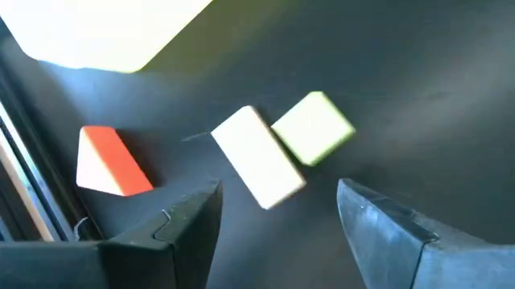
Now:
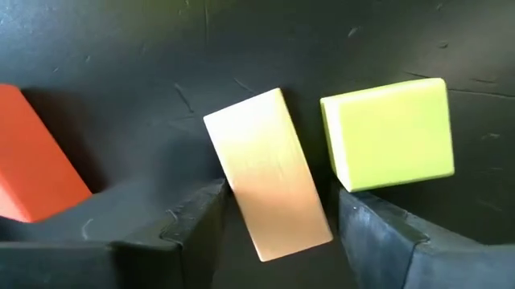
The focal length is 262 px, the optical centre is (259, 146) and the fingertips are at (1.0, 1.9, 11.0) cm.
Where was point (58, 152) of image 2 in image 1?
[133, 162]
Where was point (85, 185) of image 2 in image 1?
[149, 182]
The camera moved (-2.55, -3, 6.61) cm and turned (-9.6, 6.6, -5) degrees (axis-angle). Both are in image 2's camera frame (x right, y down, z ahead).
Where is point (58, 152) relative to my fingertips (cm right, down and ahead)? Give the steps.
Match in image 1: (133, 162)
Lens distortion: small
Without the rotation = (133, 162) rotated by (9.6, -6.6, 5) degrees = (93, 104)
Shift in y = 104 - 152 = -48 px
Pixels from centre = 104 - 146 = -42 px
Depth = (focal length * move down - pixels from centre * move ahead) / shift = (262 * (-3) - (-42) * 6.61) / (-48) = (-786 - (-277.62)) / (-48) = -508.38 / (-48) = 10.6 cm
Right of the camera: about -8.3 cm
Down from the camera: about 0.3 cm
Offset = (right, down, depth) - fingertips = (-8.3, 0.3, 10.6) - (1.0, 1.9, 11.0) = (-9.3, -1.6, -0.4) cm
Is that point where the fingertips would close? no
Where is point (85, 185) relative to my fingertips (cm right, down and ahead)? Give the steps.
Match in image 1: (149, 182)
Lens distortion: small
Without the rotation = (149, 182) rotated by (9.6, -6.6, 5) degrees = (111, 127)
Shift in y = 127 - 185 = -58 px
Pixels from centre = 127 - 146 = -19 px
Depth = (focal length * move down - pixels from centre * move ahead) / shift = (262 * (-3) - (-19) * 6.61) / (-58) = (-786 - (-125.59)) / (-58) = -660.41 / (-58) = 11.4 cm
Right of the camera = (x - centre x) * depth / focal length = (85 - 259) * 11.4 / 262 = -7.6 cm
Down from the camera = (y - centre y) * depth / focal length = (185 - 146) * 11.4 / 262 = 1.7 cm
Offset = (right, down, depth) - fingertips = (-7.6, 1.7, 11.4) - (1.0, 1.9, 11.0) = (-8.6, -0.2, 0.4) cm
Is that point where the fingertips would close? no
